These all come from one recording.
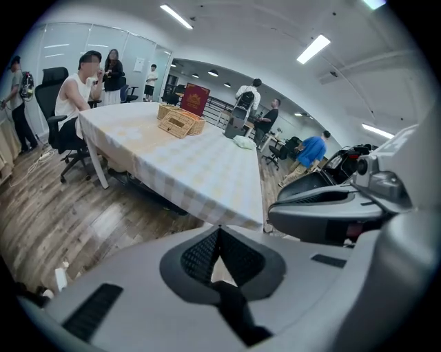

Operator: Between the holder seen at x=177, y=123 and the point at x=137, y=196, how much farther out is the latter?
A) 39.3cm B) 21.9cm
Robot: A)
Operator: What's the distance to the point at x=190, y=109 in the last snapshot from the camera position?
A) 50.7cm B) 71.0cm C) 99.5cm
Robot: B)
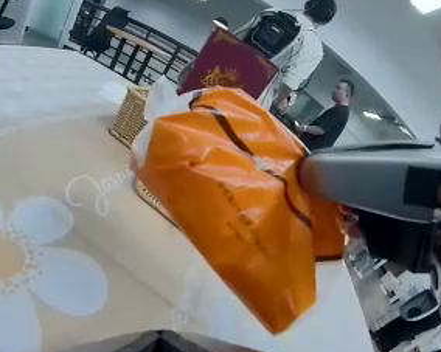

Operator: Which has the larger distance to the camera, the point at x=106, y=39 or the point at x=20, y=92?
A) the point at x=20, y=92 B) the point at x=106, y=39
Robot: B)
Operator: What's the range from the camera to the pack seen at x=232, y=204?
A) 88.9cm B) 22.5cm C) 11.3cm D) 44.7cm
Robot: C)
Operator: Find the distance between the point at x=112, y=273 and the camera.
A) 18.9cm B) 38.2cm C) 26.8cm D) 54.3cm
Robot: A)
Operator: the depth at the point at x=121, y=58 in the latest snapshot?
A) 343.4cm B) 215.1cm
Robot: A)
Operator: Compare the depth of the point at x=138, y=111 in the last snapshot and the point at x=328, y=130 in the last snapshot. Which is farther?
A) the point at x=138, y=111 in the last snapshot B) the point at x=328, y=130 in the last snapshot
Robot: B)
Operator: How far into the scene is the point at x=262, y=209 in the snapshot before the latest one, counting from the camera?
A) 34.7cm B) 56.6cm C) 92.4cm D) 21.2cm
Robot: A)
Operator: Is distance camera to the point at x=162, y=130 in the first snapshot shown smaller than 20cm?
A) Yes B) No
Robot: B)
